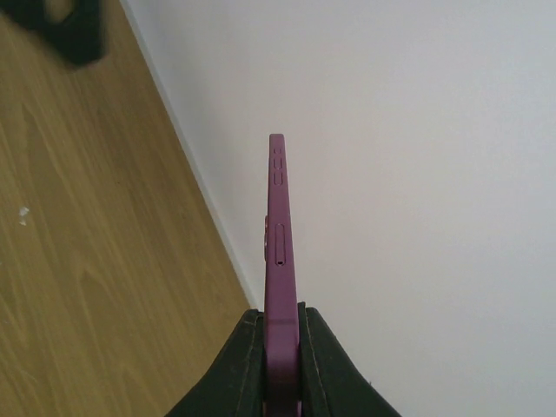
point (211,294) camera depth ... 48.8 cm
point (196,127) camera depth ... 56.6 cm
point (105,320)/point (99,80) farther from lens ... point (99,80)
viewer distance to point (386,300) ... 47.2 cm
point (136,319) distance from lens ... 38.1 cm
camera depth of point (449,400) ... 45.9 cm
